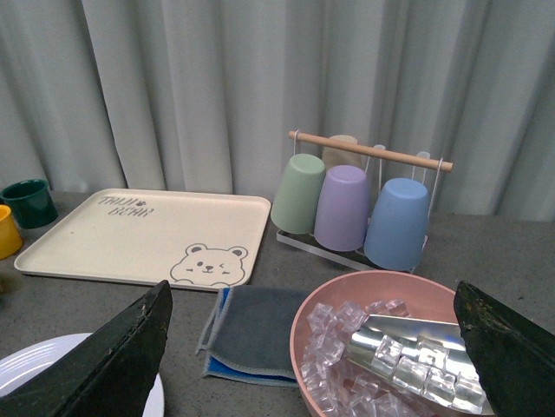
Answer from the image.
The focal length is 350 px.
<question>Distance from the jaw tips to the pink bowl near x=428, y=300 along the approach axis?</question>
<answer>7.9 inches.</answer>
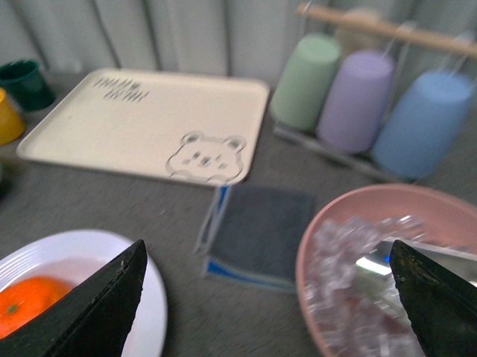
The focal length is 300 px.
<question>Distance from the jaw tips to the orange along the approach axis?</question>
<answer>4.0 inches.</answer>
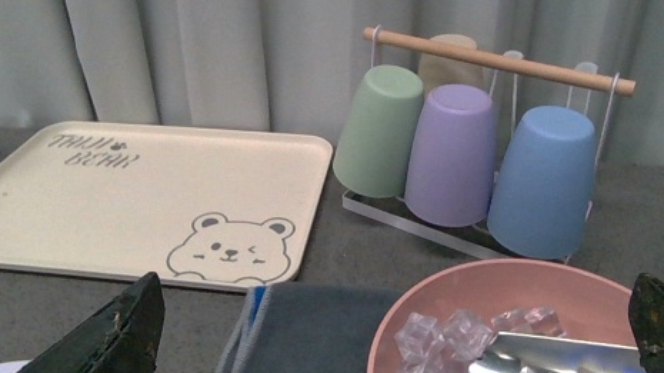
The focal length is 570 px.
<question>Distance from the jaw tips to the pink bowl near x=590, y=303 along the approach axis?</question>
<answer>7.8 inches.</answer>
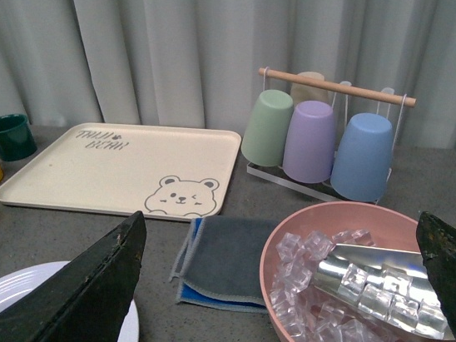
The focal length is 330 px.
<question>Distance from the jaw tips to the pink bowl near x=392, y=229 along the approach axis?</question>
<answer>7.9 inches.</answer>
